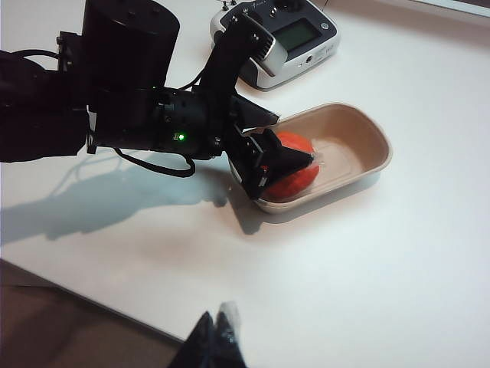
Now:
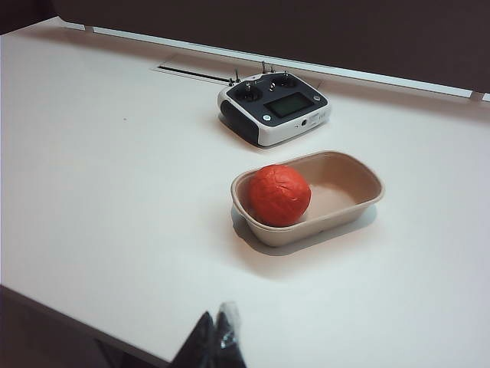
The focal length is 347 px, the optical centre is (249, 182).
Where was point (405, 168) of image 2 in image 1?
[416, 115]
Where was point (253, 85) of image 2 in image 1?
[251, 9]
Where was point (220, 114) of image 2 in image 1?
[214, 44]
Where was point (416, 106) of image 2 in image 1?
[436, 30]
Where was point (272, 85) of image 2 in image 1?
[274, 10]
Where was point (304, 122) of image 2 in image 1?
[309, 58]
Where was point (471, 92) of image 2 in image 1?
out of view
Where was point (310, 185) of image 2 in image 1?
[312, 140]
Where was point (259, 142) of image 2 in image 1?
[259, 85]
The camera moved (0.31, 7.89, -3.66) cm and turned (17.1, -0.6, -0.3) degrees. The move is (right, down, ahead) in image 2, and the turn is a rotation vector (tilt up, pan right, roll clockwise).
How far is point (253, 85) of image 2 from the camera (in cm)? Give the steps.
Match in image 1: (251, 9)
Lens distortion: small
Without the rotation = (251, 9) rotated by (-17.1, 0.6, 0.3) degrees = (255, 125)
Disparity in y = 125 - 85 = 40 px
Pixels from centre = 125 - 182 = -57 px
Depth = (focal length * move down - pixels from centre * move ahead) / disparity = (347 * 7.89 - (-57) * (-3.66)) / 40 = (2737.83 - 208.62) / 40 = 2529.21 / 40 = 63.2 cm
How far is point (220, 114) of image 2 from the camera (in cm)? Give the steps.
Match in image 1: (214, 44)
Lens distortion: small
Without the rotation = (214, 44) rotated by (-17.1, 0.6, 0.3) degrees = (220, 154)
Disparity in y = 154 - 114 = 40 px
Pixels from centre = 154 - 182 = -28 px
Depth = (focal length * move down - pixels from centre * move ahead) / disparity = (347 * 7.89 - (-28) * (-3.66)) / 40 = (2737.83 - 102.48) / 40 = 2635.35 / 40 = 65.9 cm
